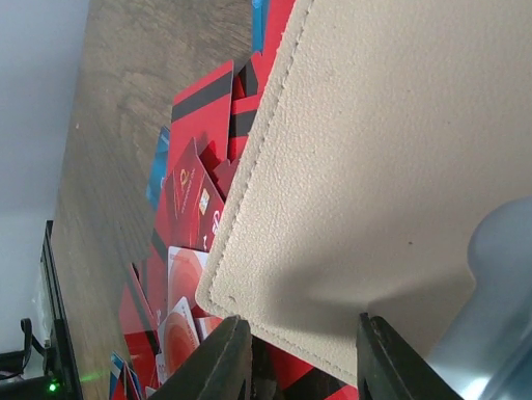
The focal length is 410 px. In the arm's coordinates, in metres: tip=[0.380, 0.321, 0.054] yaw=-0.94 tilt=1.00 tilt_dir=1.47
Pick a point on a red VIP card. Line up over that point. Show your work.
Red VIP card: at (244, 108)
Spot straight below the gripper: (307, 339)
Error right in the picture ≈ -0.077 m
Error up in the picture ≈ 0.087 m
Picture right, in the arm's axes = (cos(yaw), sin(yaw)) = (cos(-0.94), sin(-0.94)) = (0.590, -0.808)
Picture up, in the arm's axes = (-sin(yaw), cos(yaw)) = (0.808, 0.590)
Move = error right × picture right + error up × picture up = -0.077 × (0.590, -0.808) + 0.087 × (0.808, 0.590) = (0.025, 0.114) m
New position = tip + move = (0.380, 0.321) + (0.025, 0.114) = (0.405, 0.435) m
Length of the move = √(0.025² + 0.114²) = 0.117 m
Lined up before moving (within 0.02 m)? 0.117 ≥ 0.02, so no
